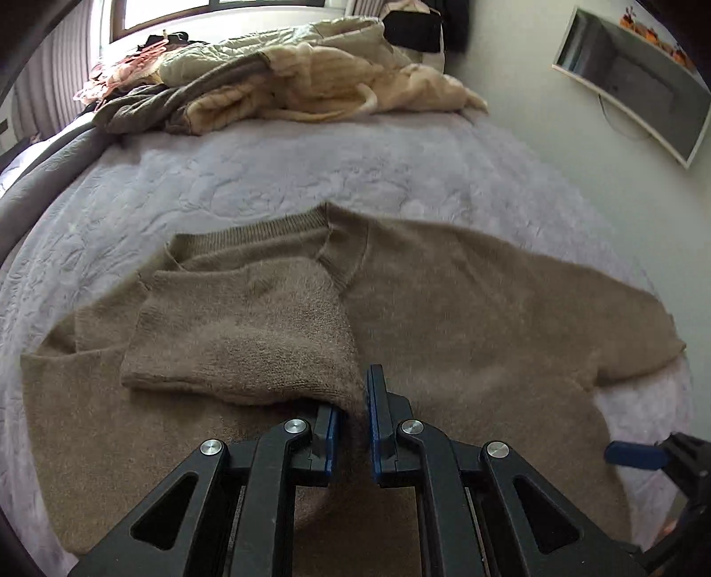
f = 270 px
Quick one: depth of the sleeve located at (249, 328)?
Answer: Approximately 12.3 cm.
The point at (216, 151) vs the point at (217, 329): is the first one nearer the camera?
Answer: No.
checking depth order, the point at (303, 116) or the point at (157, 231) nearer the camera?
Answer: The point at (157, 231).
Which object has the greater depth, the point at (309, 212) or the point at (178, 314)?
Answer: The point at (309, 212).
Could you estimate how far the point at (289, 472) is from the camera?
Answer: Approximately 6.1 cm.
